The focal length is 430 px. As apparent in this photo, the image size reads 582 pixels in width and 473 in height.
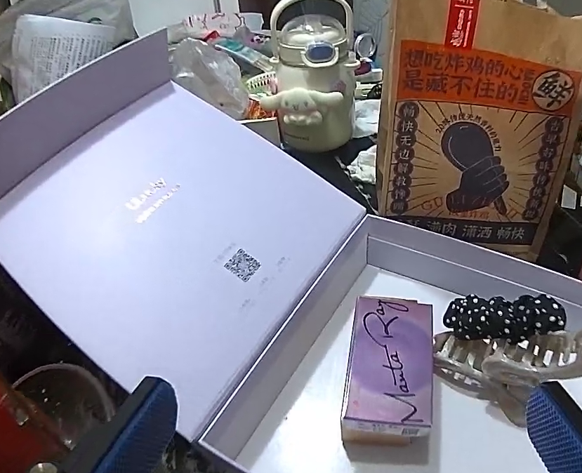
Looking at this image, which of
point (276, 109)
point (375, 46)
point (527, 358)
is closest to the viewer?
point (527, 358)

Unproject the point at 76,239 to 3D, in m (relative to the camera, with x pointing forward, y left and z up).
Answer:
(0.266, 0.146, -0.001)

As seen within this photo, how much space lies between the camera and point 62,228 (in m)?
0.267

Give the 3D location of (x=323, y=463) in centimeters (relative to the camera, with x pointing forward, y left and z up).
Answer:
(25.0, -1.8, -14.6)

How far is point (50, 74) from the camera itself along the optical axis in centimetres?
41.1

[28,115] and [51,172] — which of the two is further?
[51,172]

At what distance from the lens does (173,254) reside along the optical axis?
27.9 cm

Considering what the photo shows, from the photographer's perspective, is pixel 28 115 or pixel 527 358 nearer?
pixel 527 358

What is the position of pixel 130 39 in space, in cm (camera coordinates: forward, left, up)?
(50.3, 22.0, 26.0)

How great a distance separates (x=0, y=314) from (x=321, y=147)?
0.391m

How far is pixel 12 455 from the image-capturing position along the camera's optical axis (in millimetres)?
185

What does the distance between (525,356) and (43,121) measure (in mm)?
369

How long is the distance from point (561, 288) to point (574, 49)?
17.9 centimetres

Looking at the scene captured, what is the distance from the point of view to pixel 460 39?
250 millimetres

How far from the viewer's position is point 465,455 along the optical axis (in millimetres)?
238

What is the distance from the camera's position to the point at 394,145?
308mm

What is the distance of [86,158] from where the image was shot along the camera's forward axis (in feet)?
0.998

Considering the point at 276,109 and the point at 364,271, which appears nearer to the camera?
the point at 364,271

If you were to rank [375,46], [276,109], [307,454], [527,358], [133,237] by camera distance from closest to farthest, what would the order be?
[527,358] → [307,454] → [133,237] → [276,109] → [375,46]

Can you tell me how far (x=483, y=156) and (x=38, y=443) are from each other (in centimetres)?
36.8

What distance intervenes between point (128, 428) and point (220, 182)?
0.252 meters

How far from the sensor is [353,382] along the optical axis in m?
0.234

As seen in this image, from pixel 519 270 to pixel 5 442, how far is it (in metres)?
0.366
